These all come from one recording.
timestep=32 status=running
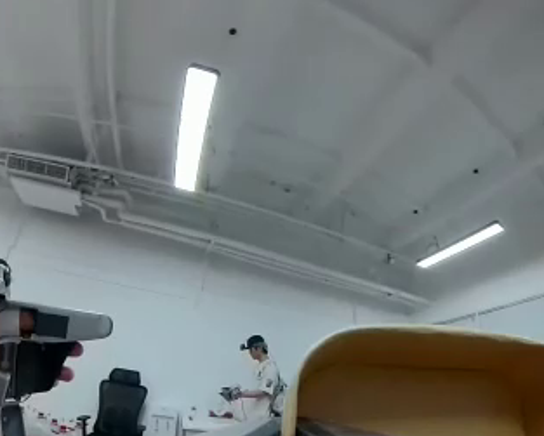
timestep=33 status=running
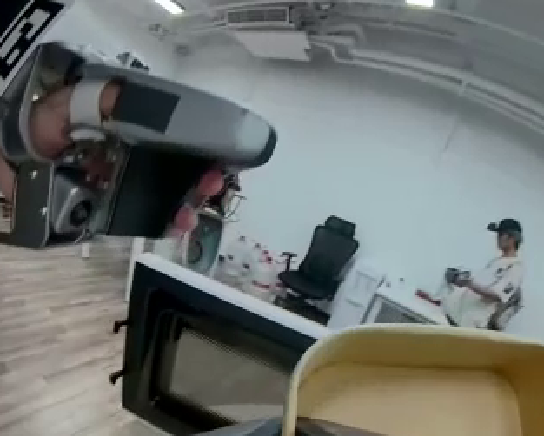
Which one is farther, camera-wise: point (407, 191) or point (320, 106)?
point (320, 106)
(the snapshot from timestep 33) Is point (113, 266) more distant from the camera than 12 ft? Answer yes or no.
no
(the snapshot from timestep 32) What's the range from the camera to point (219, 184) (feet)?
13.2
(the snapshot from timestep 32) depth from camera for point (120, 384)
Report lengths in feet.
7.6
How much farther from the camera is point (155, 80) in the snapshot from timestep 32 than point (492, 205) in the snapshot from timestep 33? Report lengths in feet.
1.3
